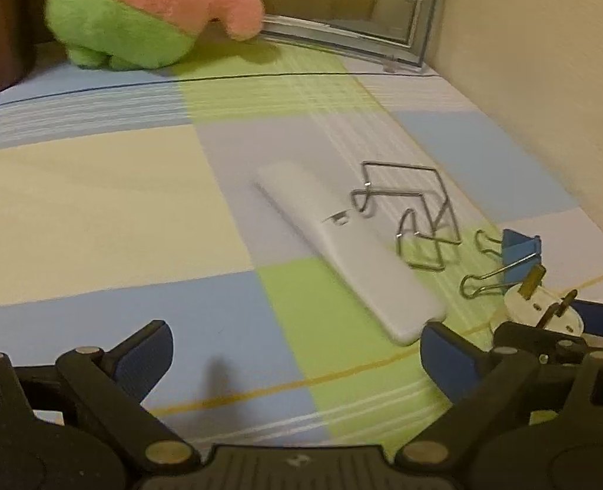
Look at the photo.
### Which would the camera see as farther away: the point at (576, 386) or the point at (206, 307)? Use a full sentence.
Between the point at (576, 386) and the point at (206, 307), the object deeper in the scene is the point at (206, 307).

### Would you say the point at (62, 315) lies more than 40 cm from where the camera is? Return a boolean.
False

### what is distance of the point at (196, 128) to the camera
Use a full sentence.
In camera coordinates, the point at (196, 128) has a depth of 31.5 cm.

### Which is at a greater distance from the camera, the point at (418, 44) or the point at (335, 381)? Use a full sentence.
Between the point at (418, 44) and the point at (335, 381), the more distant from the lens is the point at (418, 44).

### distance from camera to the point at (158, 339)? Use a full sentence.
Seen from the camera, the point at (158, 339) lies at a depth of 12.9 cm.

